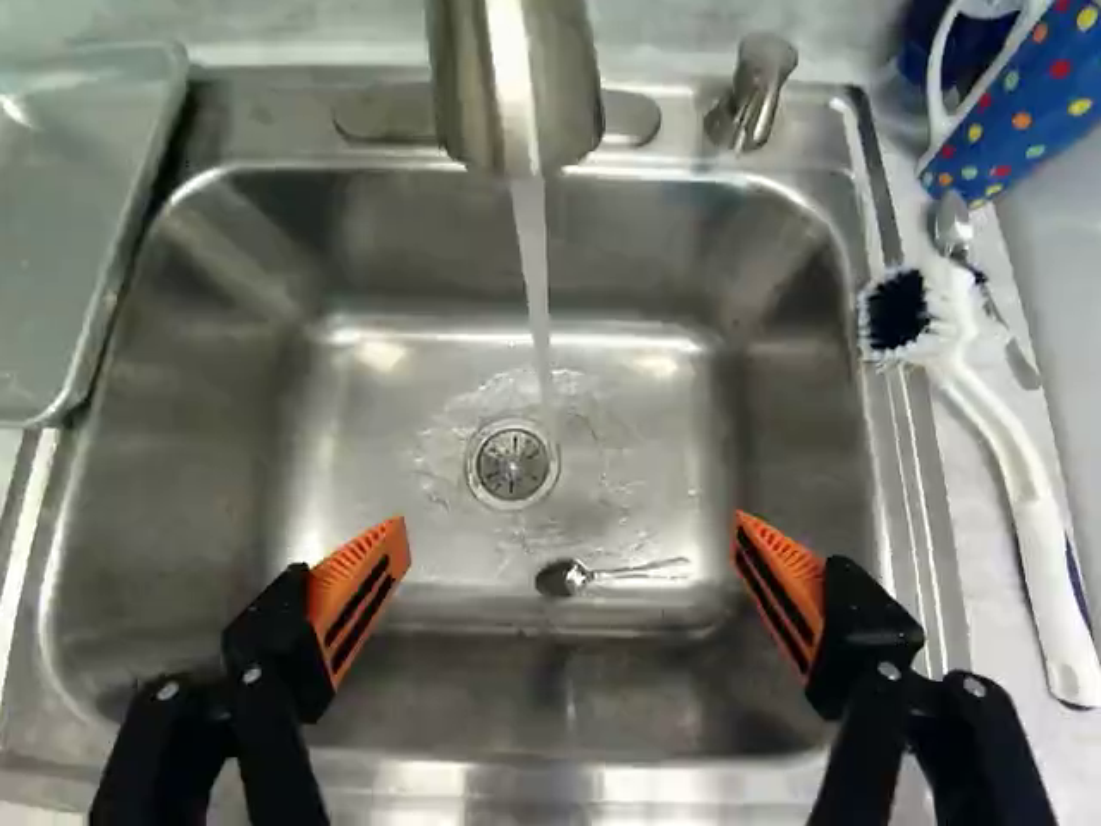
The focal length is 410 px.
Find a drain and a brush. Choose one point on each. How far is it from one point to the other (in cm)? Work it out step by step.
Drain: pixel (511, 465), depth ≈ 49.3 cm
Brush: pixel (1015, 448), depth ≈ 25.9 cm
Gap across the image ≈ 35.9 cm
Depth gap = 49.3 - 25.9 = 23.4 cm
Distance = √(gap across the image² + depth gap²) = √(35.9² + 23.4²) = 42.9 cm
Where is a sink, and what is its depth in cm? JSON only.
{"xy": [190, 396], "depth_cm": 33.6}
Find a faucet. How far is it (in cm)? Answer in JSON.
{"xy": [465, 86], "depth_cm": 11.5}
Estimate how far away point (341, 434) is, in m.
0.48
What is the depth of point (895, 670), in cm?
10.4
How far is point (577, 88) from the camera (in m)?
0.12
